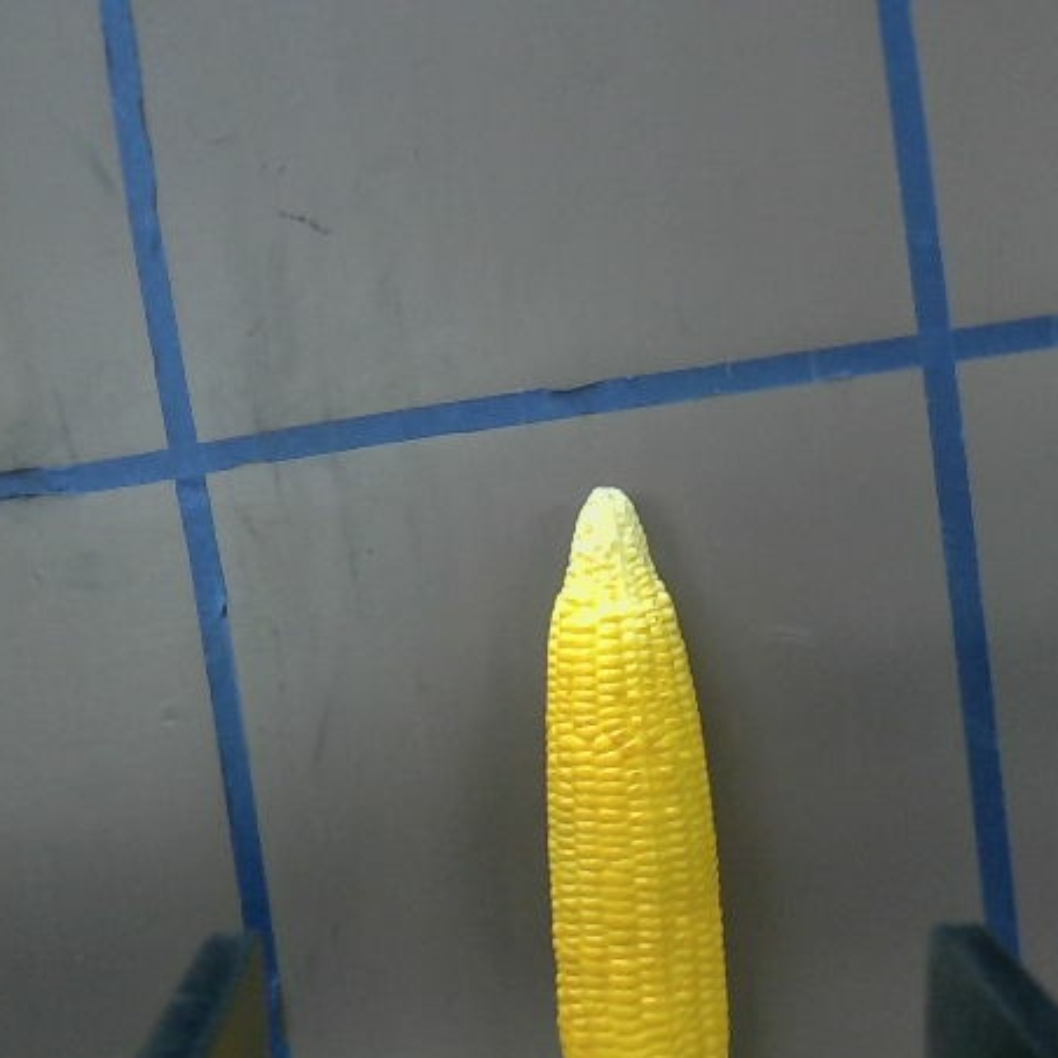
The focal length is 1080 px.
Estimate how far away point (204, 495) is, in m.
0.356
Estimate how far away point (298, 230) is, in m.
0.347
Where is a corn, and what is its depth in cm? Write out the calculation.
Pixel: (633, 871)
Endpoints: (548, 807), (707, 796)
Size in pixels = √((707 - 548)² + (807 - 796)²) = 159 px
Physical size ≈ 4.6 cm
Distance = focal length × physical size / size in pixels = 1080 × 4.6 / 159 = 31.2 cm
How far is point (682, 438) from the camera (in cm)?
33.9
